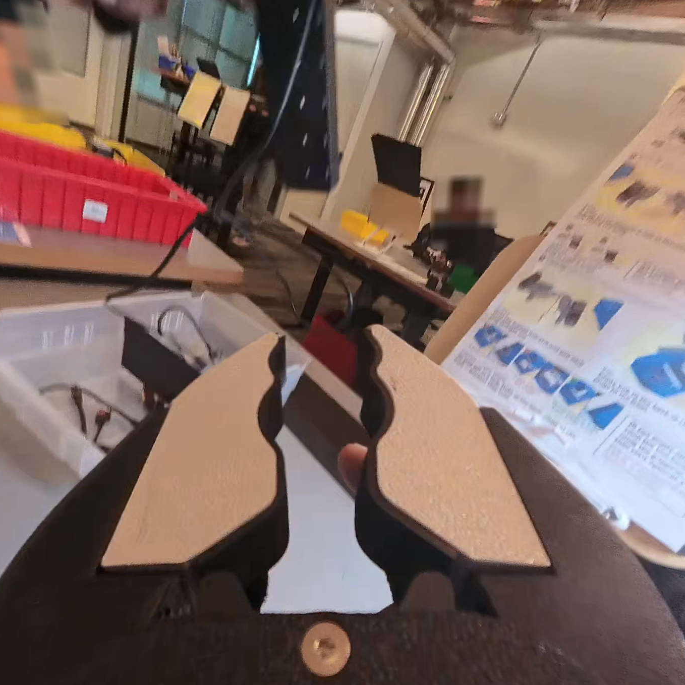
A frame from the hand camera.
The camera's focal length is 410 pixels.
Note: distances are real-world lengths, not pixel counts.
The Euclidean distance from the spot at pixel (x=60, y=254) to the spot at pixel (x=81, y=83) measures five hundred ninety-five centimetres.
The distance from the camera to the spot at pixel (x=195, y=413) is nine centimetres.
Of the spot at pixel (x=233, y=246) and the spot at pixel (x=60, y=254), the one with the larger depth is the spot at pixel (x=233, y=246).
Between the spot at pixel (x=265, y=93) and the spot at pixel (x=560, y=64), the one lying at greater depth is the spot at pixel (x=560, y=64).
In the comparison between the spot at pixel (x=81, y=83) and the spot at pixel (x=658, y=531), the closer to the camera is the spot at pixel (x=658, y=531).
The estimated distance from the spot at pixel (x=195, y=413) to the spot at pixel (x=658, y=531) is forty-five centimetres.
